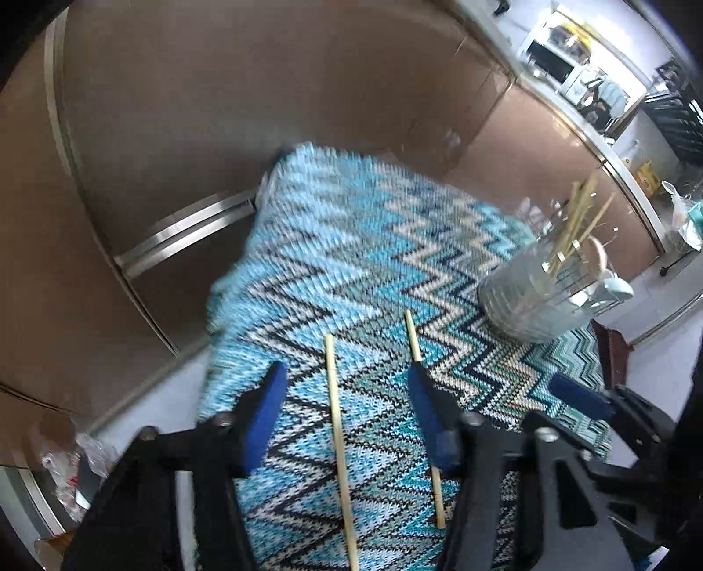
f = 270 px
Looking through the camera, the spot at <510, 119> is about 71.8 cm away.
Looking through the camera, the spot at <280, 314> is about 19.7 cm away.
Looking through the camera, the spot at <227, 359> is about 17.1 cm away.
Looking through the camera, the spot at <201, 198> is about 25.5 cm away.
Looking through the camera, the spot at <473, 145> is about 88.5 cm away.
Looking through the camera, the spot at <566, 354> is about 29.7 cm away.
